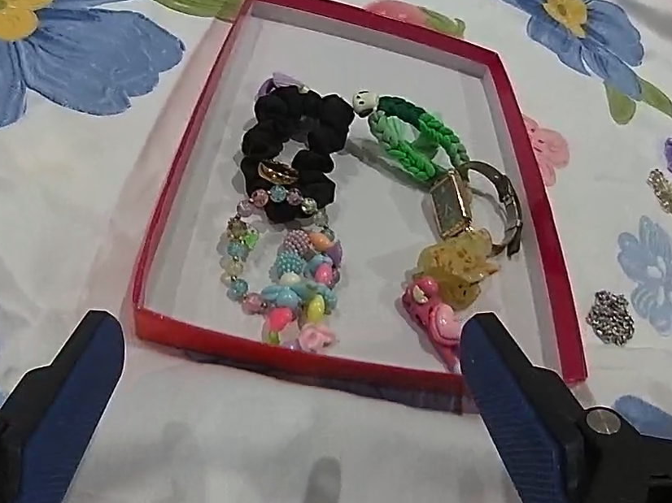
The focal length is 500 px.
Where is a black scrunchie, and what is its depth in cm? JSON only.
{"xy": [290, 111], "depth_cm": 28.5}
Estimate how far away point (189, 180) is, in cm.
25.5
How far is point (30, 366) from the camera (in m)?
0.145
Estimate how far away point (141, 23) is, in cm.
32.3
